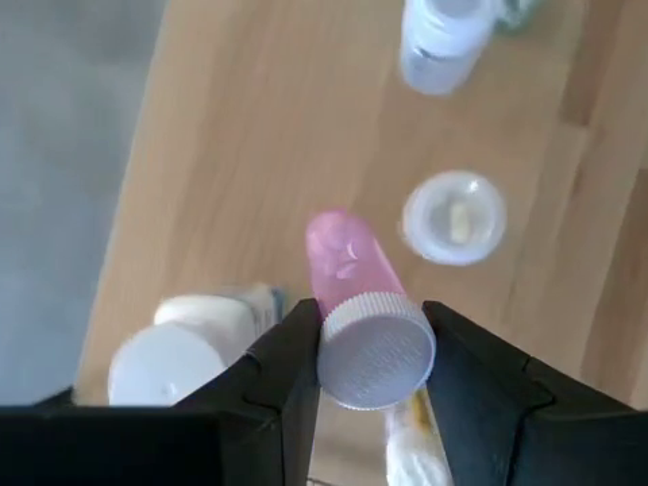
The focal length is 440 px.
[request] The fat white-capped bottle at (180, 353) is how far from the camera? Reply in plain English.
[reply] About 12.7 cm from the camera.
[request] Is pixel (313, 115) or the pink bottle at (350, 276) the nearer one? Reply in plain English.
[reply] The pink bottle at (350, 276) is closer.
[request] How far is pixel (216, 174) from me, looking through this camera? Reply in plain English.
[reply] The camera is 21.2 cm from pixel (216, 174).
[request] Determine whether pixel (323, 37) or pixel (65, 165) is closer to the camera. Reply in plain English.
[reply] Pixel (323, 37) is closer to the camera.
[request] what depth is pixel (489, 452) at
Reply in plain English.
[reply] 6.9 cm, roughly.
